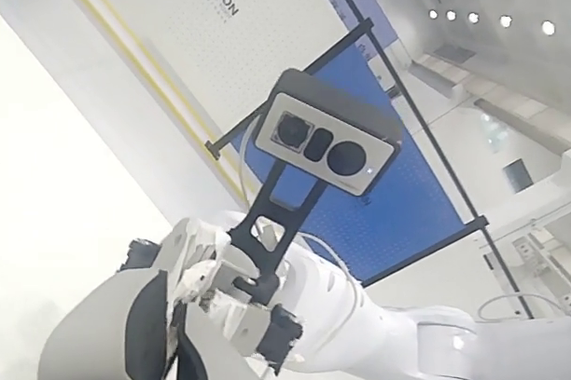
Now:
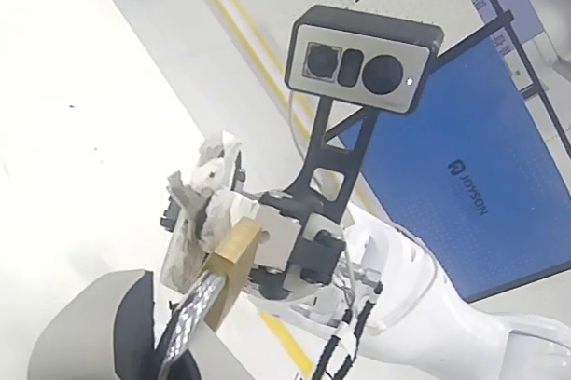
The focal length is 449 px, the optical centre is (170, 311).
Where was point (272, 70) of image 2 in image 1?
[164, 86]
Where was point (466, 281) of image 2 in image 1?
[360, 268]
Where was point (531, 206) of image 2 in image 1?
[406, 194]
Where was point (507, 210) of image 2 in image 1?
[386, 200]
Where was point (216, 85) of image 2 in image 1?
[109, 99]
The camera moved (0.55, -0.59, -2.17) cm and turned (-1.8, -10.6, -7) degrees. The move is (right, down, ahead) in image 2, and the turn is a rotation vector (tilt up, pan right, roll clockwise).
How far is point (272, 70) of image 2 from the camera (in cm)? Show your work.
Same point in image 1: (164, 86)
Lens distortion: small
With the camera's turn undone = (164, 86) rotated by (1.8, 10.6, 7) degrees = (278, 69)
Shift in x = 278 - 272 = 6 px, too small to triangulate
Depth by eye: about 285.9 cm
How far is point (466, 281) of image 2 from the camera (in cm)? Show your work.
Same point in image 1: (360, 268)
Lens distortion: too large to triangulate
Depth by eye: about 309.7 cm
